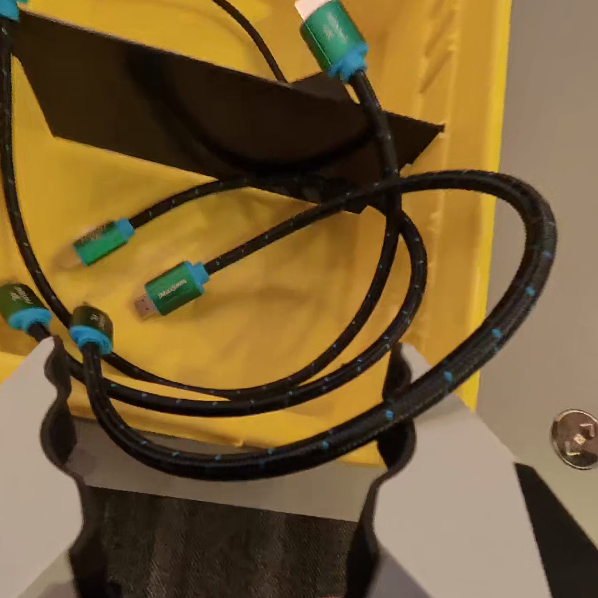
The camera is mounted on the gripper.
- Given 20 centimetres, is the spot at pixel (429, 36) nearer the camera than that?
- No.
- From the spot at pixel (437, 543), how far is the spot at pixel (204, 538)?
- About 87.3 centimetres.
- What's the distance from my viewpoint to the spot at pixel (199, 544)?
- About 78.8 centimetres.
